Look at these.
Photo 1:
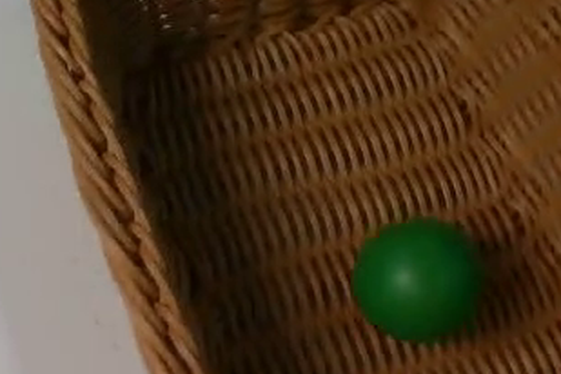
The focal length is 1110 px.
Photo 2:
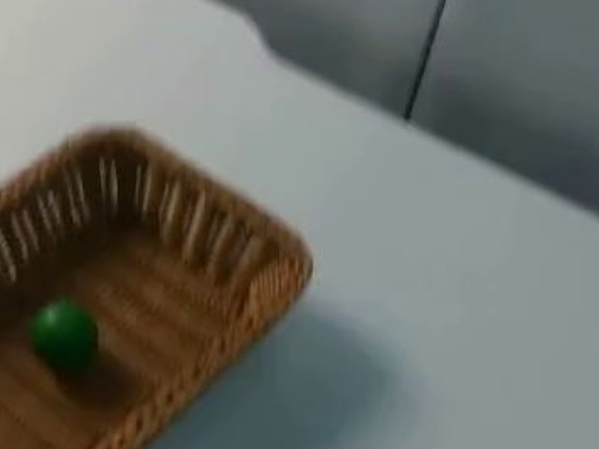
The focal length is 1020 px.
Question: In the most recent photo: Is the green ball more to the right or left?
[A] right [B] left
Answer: B

